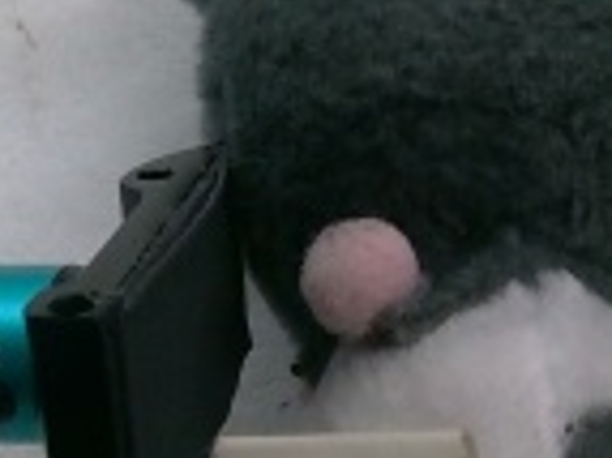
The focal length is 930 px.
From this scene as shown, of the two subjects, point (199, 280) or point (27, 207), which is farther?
point (27, 207)

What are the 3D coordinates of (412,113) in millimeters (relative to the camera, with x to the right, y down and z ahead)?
(10, -10, 82)

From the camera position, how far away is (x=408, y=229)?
0.270 feet

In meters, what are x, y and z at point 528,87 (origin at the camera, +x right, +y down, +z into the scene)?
(0.020, -0.013, 0.080)

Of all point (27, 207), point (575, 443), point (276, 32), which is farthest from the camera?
point (27, 207)

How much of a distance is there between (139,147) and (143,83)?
0.036ft

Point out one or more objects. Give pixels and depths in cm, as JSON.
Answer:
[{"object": "dark plush toy", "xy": [485, 113], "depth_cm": 8.0}]

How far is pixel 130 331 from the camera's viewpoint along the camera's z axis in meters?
0.070

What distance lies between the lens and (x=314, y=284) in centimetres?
8.3

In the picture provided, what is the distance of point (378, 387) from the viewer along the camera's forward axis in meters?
0.078

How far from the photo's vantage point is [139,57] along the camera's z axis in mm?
149

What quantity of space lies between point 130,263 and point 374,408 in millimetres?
23

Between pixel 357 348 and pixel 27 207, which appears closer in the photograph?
pixel 357 348

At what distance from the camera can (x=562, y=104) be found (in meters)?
0.080

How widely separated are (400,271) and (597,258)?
0.057 feet

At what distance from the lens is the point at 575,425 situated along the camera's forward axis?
0.070m

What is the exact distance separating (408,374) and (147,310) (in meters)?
0.021

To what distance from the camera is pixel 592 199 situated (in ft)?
0.263
